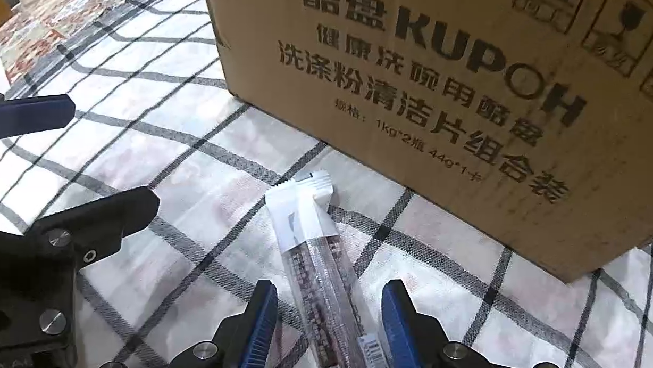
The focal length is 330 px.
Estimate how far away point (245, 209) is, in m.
0.159
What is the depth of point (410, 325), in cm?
9.2
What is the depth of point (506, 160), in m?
0.109
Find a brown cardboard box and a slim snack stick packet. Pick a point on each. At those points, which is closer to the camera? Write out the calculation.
Brown cardboard box: at (431, 36), depth ~ 9.0 cm
Slim snack stick packet: at (325, 292), depth ~ 12.6 cm
Comparison: 9.0 < 12.6
Closer to the camera: brown cardboard box
